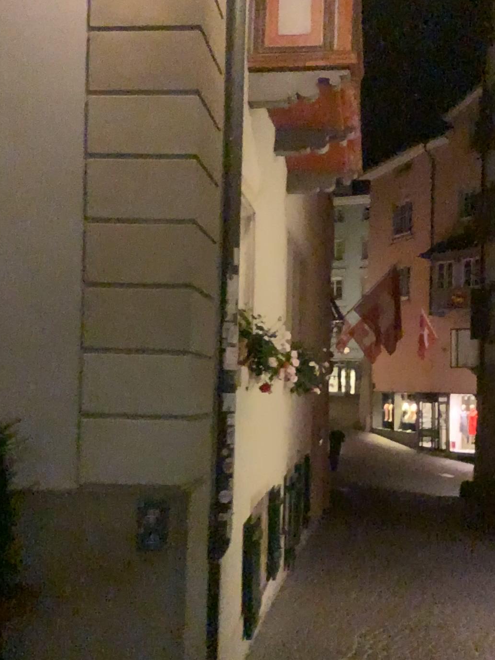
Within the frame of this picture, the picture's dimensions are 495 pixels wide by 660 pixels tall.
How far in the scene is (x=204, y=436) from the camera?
12.0 ft

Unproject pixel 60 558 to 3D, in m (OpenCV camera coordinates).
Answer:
(-0.88, 1.08, 3.63)

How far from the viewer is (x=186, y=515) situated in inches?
140

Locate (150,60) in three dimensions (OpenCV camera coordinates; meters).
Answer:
(-0.47, -1.31, 3.78)

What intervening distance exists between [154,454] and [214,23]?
2226 millimetres

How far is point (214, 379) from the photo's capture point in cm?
403

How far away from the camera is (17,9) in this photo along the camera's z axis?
12.8 ft

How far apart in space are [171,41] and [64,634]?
287 cm

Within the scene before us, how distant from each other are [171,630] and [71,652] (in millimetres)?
494

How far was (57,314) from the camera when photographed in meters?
3.77

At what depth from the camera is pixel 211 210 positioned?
3701 millimetres

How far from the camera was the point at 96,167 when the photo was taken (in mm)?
3794

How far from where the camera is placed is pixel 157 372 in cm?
368

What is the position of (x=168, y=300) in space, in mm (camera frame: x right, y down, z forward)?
(-376, -141, 3678)

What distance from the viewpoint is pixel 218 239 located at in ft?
13.0

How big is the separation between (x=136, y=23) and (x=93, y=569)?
8.63 ft
